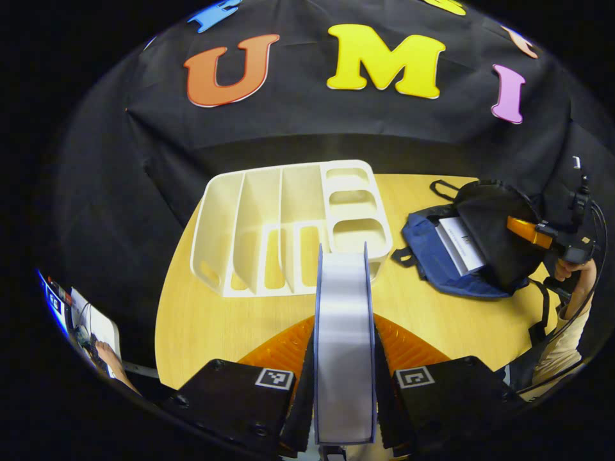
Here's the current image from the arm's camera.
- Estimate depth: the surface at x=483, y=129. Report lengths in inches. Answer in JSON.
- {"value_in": 16.6}
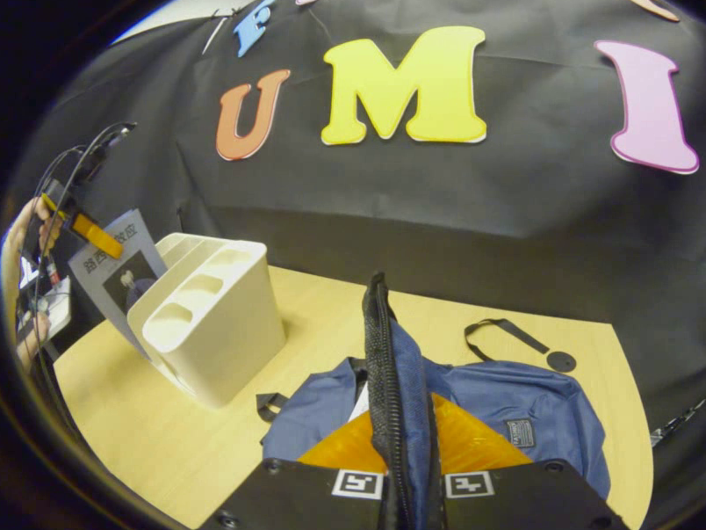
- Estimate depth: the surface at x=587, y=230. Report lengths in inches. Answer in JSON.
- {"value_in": 13.2}
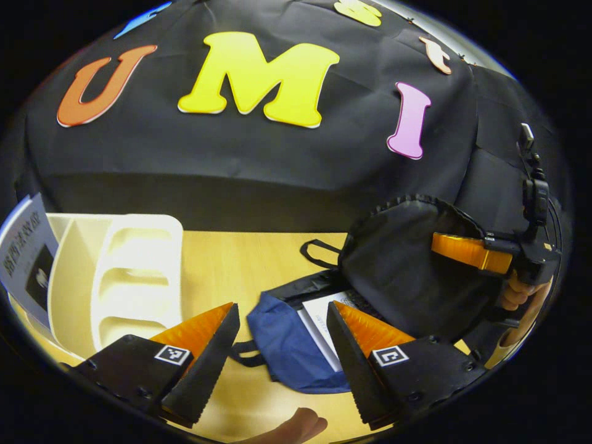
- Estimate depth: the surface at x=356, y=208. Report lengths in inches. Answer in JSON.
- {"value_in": 24.1}
